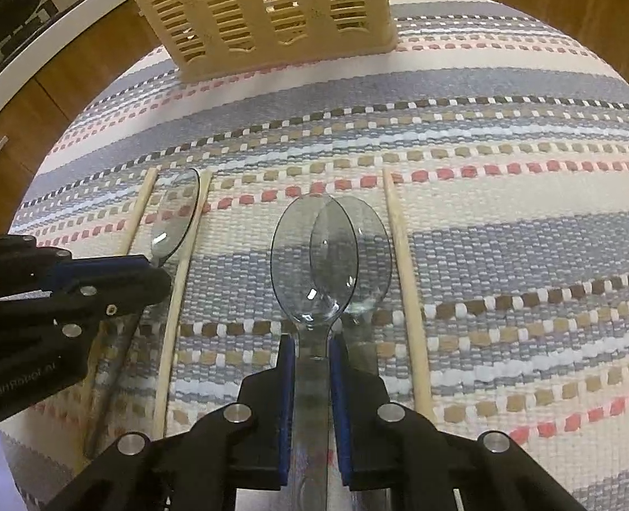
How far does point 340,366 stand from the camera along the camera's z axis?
101 mm

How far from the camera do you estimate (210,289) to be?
0.161 meters

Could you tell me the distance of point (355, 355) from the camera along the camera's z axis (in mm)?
130

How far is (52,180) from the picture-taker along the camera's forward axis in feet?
0.845

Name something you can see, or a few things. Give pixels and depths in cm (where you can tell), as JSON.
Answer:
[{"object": "stove", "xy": [28, 31]}, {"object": "chopstick", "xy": [406, 293], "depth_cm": 13.7}]

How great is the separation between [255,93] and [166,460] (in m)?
0.231

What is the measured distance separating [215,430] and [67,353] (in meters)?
0.055

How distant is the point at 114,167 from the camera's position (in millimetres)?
232

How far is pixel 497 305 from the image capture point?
0.127m

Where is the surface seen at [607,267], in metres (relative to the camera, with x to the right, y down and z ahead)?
(0.140, 0.004, 0.120)

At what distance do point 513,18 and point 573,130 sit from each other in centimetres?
15.7

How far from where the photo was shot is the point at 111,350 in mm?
159

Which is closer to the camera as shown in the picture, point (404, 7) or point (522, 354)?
point (522, 354)

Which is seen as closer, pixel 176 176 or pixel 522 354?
pixel 522 354

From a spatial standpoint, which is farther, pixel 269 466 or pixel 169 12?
pixel 169 12

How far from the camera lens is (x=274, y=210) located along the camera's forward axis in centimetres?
17.3

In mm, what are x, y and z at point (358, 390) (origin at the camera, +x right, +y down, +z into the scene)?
(12, 37, 89)

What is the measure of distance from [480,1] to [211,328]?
36.7 centimetres
